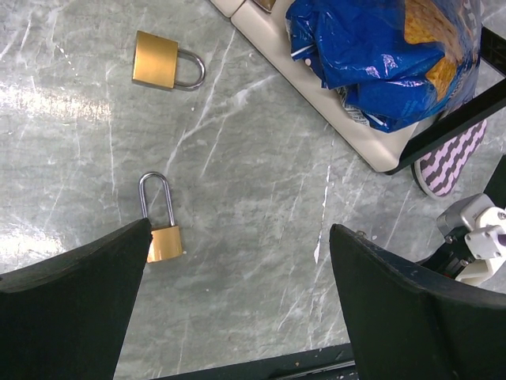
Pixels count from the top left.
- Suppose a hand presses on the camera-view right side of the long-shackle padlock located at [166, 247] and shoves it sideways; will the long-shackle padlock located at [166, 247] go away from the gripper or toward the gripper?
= away from the gripper
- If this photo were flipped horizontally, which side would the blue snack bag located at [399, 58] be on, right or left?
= left
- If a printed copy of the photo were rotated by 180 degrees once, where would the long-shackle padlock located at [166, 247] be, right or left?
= right
